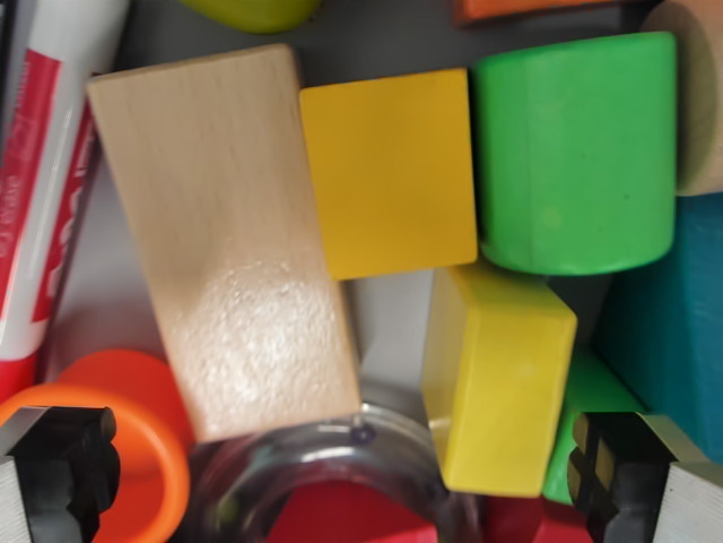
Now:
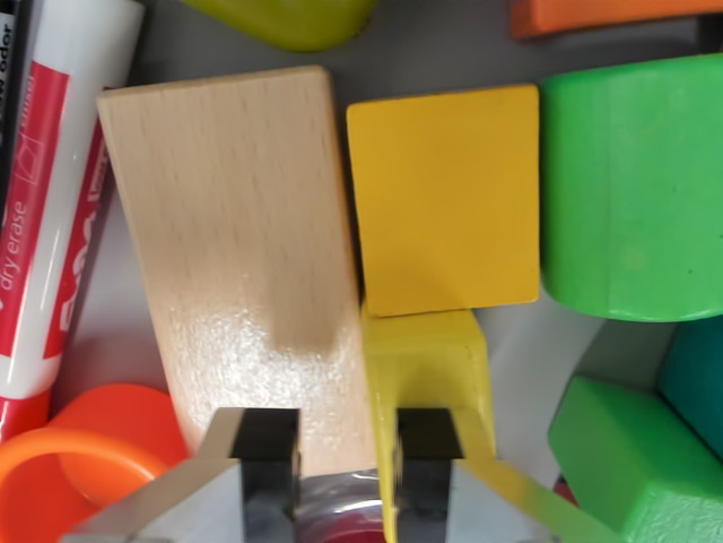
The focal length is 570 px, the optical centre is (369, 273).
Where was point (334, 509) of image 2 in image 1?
[302, 458]
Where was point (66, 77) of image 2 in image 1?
[57, 63]
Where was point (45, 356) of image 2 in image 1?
[33, 321]
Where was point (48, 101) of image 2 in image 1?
[36, 83]
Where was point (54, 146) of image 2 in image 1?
[43, 124]
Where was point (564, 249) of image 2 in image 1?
[502, 214]
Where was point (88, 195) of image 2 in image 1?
[75, 170]
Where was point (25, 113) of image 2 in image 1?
[19, 95]
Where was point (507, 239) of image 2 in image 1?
[451, 205]
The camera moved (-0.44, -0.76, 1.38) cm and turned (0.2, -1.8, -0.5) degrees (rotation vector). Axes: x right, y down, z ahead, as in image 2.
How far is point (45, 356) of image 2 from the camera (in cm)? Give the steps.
Match in image 1: (33, 321)
Lens distortion: small
Without the rotation = (33, 321) rotated by (-0.2, 1.8, 0.5) degrees = (56, 319)
Parallax in y = 319 − 356 = -37 px
Pixels from centre = 319 − 273 = 46 px
Depth = (focal length × move down − pixels from centre × move ahead) / parallax = (570 × (-0.76) − 46 × 1.38) / (-37) = (-433.2 − 63.48) / (-37) = -496.68 / (-37) = 13.4 cm
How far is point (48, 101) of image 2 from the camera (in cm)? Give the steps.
Match in image 1: (36, 83)
Lens distortion: small
Without the rotation = (36, 83) rotated by (-0.2, 1.8, 0.5) degrees = (62, 86)
Parallax in y = 86 − 101 = -15 px
Pixels from centre = 86 − 273 = -187 px
Depth = (focal length × move down − pixels from centre × move ahead) / parallax = (570 × (-0.76) − (-187) × 1.38) / (-15) = (-433.2 − (-258.06)) / (-15) = -175.14 / (-15) = 11.7 cm
